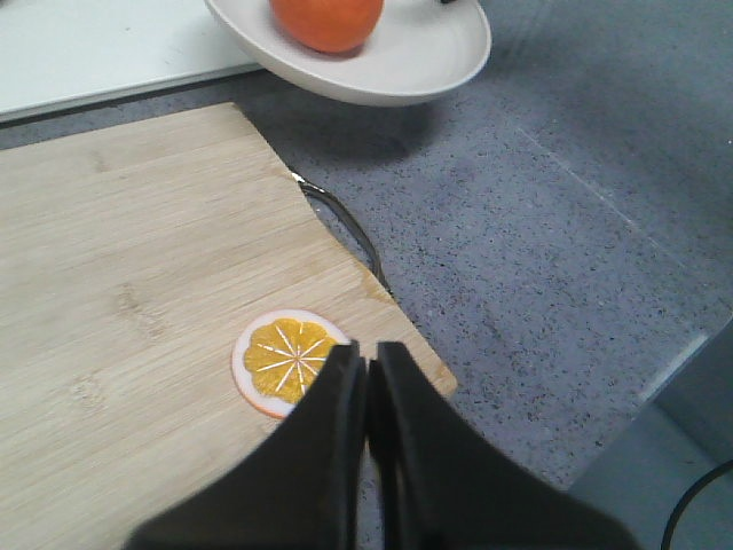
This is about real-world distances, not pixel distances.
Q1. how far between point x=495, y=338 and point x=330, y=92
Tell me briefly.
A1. That's roughly 17.2 cm.

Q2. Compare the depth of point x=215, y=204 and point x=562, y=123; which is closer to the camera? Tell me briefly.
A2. That's point x=215, y=204.

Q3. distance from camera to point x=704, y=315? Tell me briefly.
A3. Looks like 37.7 cm.

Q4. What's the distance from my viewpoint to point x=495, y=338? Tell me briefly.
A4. Close to 32.6 cm.

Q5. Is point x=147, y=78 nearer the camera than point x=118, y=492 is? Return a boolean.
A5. False

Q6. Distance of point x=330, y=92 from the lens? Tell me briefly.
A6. Estimated at 32.8 cm.

